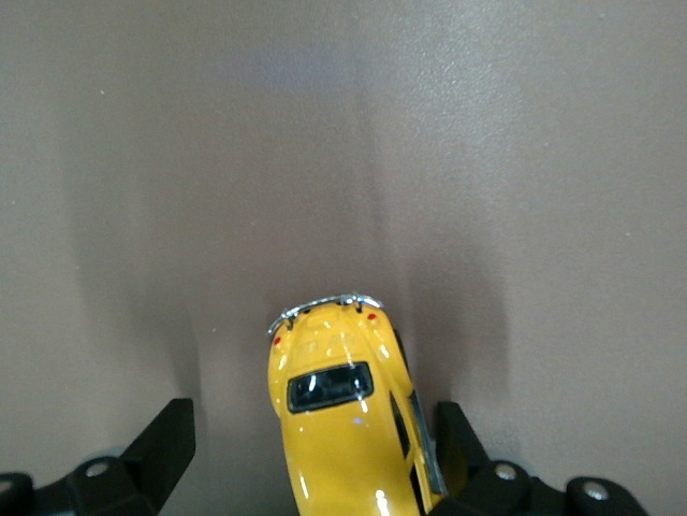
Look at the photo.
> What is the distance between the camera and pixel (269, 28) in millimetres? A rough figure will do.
about 143 mm
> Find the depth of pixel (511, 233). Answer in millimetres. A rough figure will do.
about 139 mm
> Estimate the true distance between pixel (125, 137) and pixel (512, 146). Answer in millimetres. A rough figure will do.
about 137 mm
